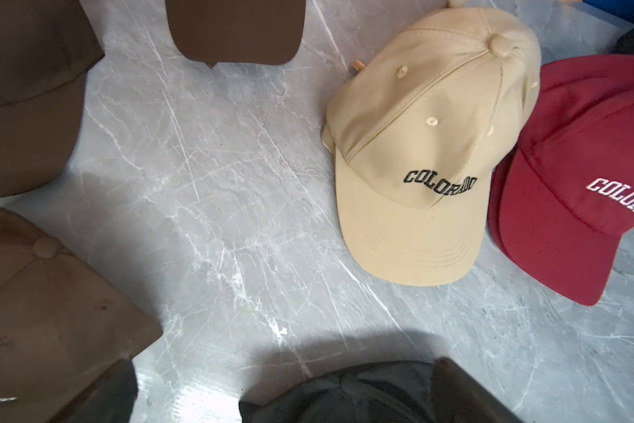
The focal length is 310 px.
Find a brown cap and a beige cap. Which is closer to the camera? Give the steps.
Brown cap: pixel (23, 324), depth ≈ 19.9 cm
Beige cap: pixel (424, 122), depth ≈ 25.3 cm
Compare the depths: 19.9 < 25.3
Closer to the camera: brown cap
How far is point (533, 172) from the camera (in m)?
0.346
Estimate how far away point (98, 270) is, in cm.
30.3
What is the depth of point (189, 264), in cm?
31.5
